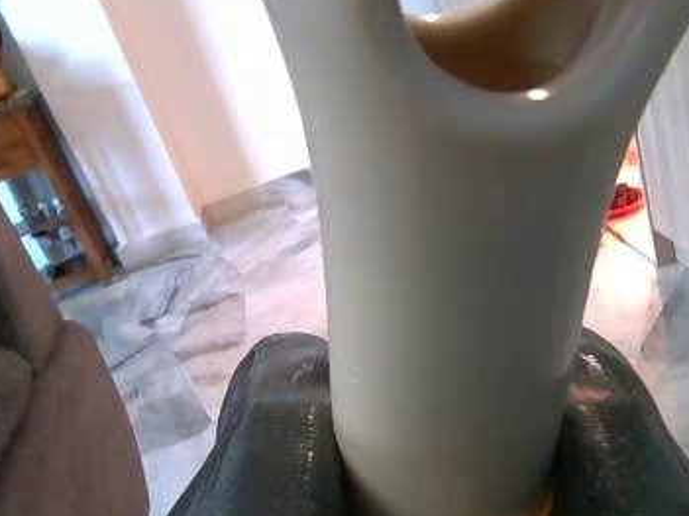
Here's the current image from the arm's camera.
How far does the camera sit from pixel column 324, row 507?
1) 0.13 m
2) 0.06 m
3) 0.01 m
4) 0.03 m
2
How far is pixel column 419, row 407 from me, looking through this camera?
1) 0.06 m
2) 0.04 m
1
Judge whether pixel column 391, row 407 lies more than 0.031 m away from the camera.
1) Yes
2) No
1
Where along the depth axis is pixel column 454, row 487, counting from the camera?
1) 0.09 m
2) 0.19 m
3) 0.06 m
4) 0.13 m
3
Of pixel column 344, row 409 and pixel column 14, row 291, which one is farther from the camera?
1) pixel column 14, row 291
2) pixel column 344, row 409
1
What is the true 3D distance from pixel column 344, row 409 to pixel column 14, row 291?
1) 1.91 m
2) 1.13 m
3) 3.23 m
2
